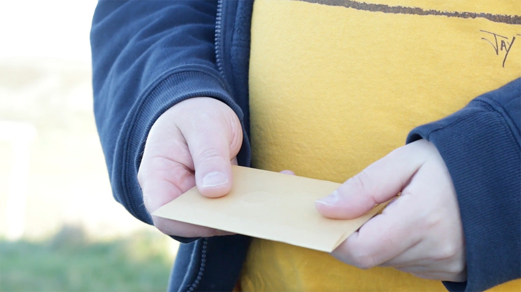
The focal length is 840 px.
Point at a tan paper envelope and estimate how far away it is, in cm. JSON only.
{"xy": [268, 209], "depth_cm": 52.6}
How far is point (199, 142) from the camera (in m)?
0.56
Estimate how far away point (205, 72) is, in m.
0.62
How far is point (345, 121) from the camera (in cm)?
59.0
